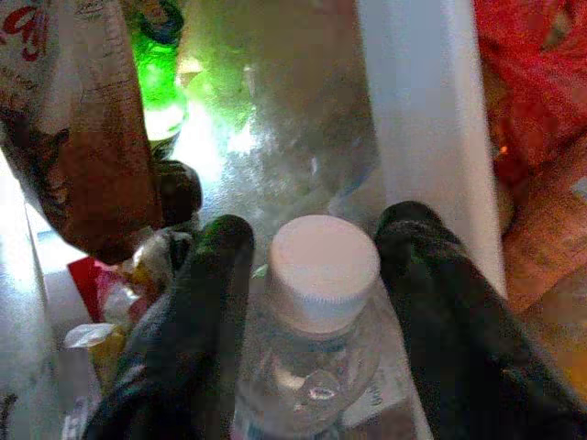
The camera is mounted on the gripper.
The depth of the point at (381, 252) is 10 cm.
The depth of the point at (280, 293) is 9 cm.
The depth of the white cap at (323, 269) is 9 cm.
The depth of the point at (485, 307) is 6 cm.
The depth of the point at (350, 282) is 9 cm.
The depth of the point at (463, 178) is 9 cm.
